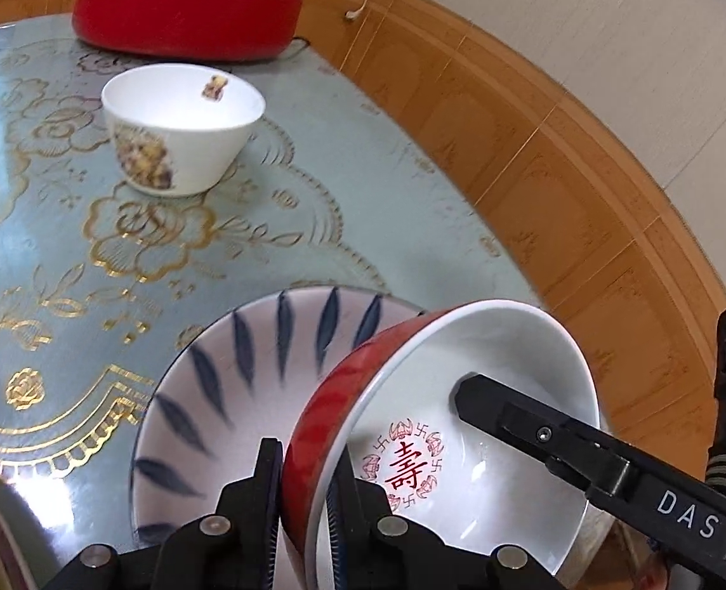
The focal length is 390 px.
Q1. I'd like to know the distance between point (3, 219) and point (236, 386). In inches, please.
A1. About 7.7 in

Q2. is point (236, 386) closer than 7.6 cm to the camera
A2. No

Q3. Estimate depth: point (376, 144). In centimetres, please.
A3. About 42.1 cm

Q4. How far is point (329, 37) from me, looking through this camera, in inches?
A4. About 52.4 in

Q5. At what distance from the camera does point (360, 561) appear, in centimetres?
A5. About 6.5 cm

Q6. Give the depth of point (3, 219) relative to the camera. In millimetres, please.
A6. About 165 mm

